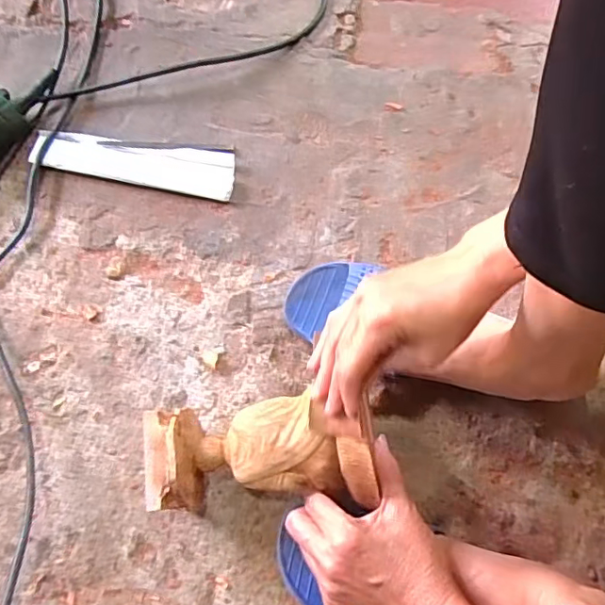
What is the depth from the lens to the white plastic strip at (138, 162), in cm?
55.6
